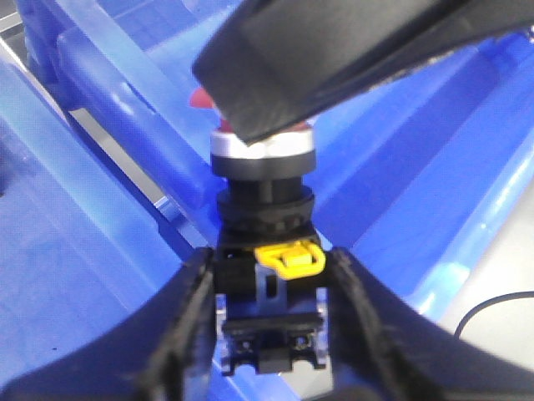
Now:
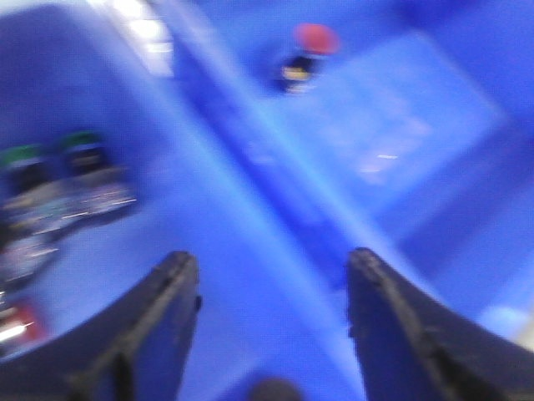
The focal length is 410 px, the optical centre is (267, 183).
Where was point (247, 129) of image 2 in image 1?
[98, 63]
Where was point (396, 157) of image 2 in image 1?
hidden
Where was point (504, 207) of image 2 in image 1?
[454, 129]
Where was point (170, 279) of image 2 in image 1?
on the gripper
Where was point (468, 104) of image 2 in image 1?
hidden
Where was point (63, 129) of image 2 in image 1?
out of view
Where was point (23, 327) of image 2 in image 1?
out of view
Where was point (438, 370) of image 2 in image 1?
on the gripper
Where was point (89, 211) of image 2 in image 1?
out of view
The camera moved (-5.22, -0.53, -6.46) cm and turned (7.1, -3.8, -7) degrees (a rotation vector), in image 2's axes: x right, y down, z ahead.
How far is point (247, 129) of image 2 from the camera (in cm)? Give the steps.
Same point in image 1: (98, 63)
Lens distortion: small
Corrected for the turn = (98, 63) rotated by (-7.1, 3.8, 7) degrees = (145, 102)
Disparity in x = 145 − 247 = -102 px
Pixels from centre = 145 − 267 = -122 px
Depth = (focal length × move right − pixels from centre × move ahead) ÷ disparity = (410 × (-5.22) − (-122) × (-6.46)) ÷ (-102) = (-2140.2 − 788.12) ÷ (-102) = -2928.32 ÷ (-102) = 28.7 cm
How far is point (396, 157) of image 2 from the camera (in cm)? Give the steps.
Same point in image 1: hidden, so can't triangulate
Depth by eye ≈ 52.5 cm
